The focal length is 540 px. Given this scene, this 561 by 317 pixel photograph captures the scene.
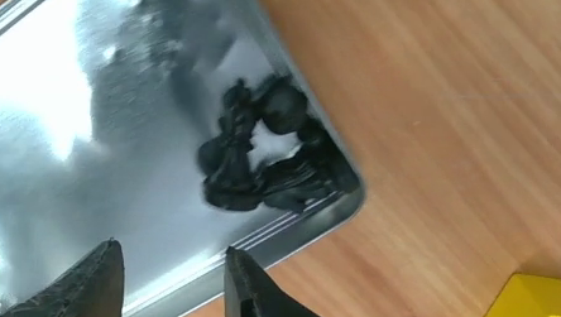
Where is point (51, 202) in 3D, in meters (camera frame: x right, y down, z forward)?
(-0.079, 0.015, 0.177)

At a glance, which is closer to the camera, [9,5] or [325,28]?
[9,5]

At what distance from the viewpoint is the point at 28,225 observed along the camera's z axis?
0.180 meters

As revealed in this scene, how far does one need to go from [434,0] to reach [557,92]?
0.058m

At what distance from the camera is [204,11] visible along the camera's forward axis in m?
0.158

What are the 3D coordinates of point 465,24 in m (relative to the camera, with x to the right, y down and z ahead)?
(0.055, -0.040, 0.178)

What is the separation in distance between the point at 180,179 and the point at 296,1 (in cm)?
6.8

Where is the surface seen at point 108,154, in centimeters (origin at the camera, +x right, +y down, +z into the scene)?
(-5.7, -0.1, 17.3)

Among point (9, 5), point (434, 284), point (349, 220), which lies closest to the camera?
point (9, 5)

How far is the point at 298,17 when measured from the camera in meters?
0.166

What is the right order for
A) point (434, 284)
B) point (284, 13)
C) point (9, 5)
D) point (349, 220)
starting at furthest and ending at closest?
point (434, 284) → point (349, 220) → point (284, 13) → point (9, 5)

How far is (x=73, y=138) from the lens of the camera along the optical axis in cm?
16.8

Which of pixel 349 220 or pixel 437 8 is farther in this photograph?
pixel 349 220

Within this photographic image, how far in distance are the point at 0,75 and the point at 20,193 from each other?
42mm

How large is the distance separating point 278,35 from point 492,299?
6.05 inches

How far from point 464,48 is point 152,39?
0.097 m

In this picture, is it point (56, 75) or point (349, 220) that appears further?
point (349, 220)

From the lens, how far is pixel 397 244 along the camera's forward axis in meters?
0.216

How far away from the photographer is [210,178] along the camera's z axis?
18.5 centimetres

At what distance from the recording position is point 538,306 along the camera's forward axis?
22.0 cm

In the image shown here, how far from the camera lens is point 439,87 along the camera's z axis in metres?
0.187

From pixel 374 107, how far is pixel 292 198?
4.0 centimetres

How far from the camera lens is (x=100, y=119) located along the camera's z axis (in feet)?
0.548
